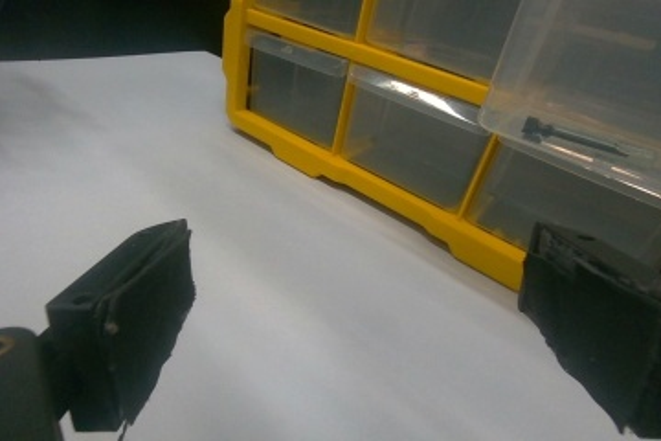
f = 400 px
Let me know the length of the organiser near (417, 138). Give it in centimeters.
10.8 cm.
